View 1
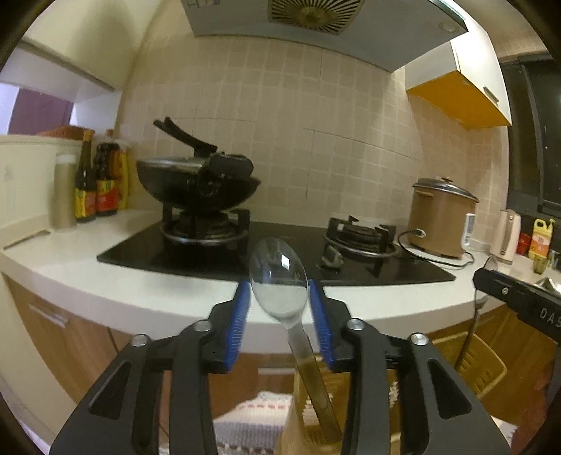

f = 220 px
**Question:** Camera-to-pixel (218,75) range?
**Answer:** approximately 642 millimeters

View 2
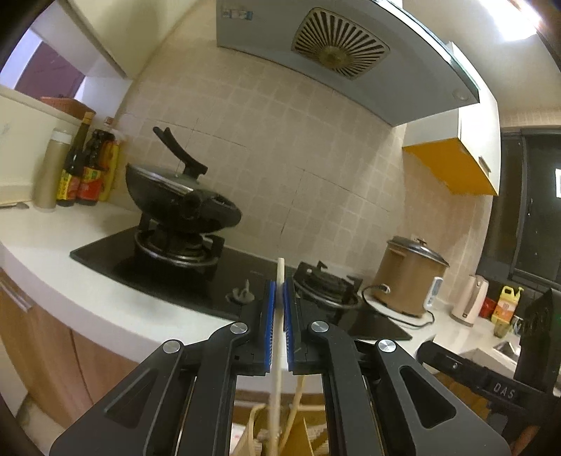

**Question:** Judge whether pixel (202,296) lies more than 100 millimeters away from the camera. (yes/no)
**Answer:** yes

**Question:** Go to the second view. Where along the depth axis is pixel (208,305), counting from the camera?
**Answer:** approximately 306 millimeters

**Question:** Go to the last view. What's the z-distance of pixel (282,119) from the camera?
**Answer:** approximately 753 millimeters

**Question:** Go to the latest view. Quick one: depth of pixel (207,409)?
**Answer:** approximately 41 millimeters

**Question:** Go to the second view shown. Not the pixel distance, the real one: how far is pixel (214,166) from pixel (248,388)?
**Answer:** approximately 699 millimeters

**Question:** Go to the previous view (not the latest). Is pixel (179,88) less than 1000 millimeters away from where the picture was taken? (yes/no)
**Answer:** yes

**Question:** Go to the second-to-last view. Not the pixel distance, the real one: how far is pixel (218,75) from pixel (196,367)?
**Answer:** approximately 898 millimeters

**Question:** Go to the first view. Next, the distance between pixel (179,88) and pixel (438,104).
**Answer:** approximately 1193 millimeters

